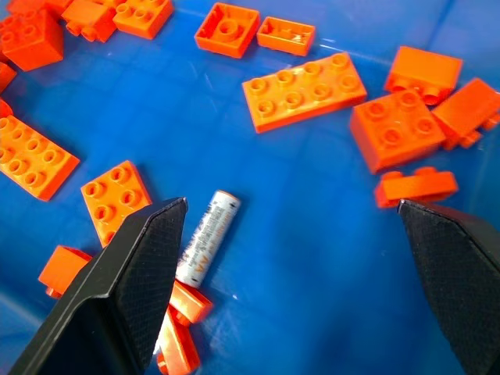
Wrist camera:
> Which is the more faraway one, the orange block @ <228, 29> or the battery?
the orange block
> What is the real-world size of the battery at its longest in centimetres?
5 cm
